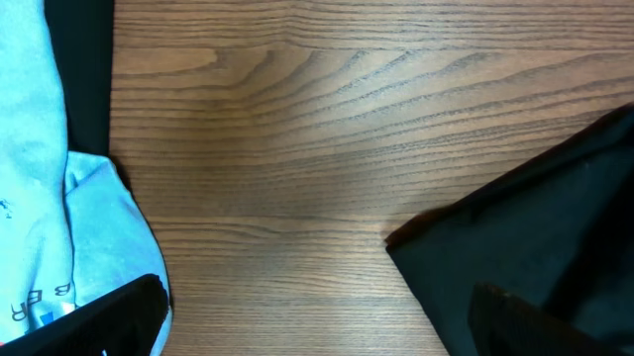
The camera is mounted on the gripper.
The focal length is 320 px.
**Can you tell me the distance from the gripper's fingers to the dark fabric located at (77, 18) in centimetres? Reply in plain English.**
Looks like 22.7 cm.

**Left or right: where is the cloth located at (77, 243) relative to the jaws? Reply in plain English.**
My answer: left.

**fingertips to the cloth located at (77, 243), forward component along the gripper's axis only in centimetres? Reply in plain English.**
Approximately 11.7 cm.

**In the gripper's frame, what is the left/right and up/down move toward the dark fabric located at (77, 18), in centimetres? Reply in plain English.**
It's 15.1 cm to the left and 7.5 cm up.

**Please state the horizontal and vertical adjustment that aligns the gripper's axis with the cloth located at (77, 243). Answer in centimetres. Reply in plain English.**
The alignment correction needed for the cloth located at (77, 243) in gripper coordinates is 17.5 cm to the left and 7.3 cm down.

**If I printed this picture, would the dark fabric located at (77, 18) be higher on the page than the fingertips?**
Yes.

